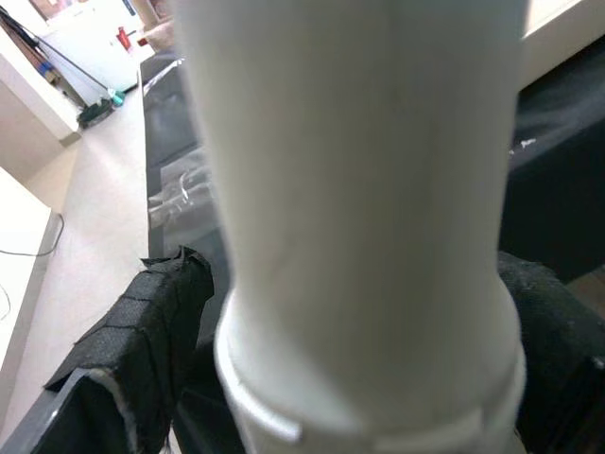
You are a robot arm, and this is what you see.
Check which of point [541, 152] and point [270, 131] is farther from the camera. Point [541, 152].
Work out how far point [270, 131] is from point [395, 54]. 24 mm.
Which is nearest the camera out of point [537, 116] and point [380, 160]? Point [380, 160].
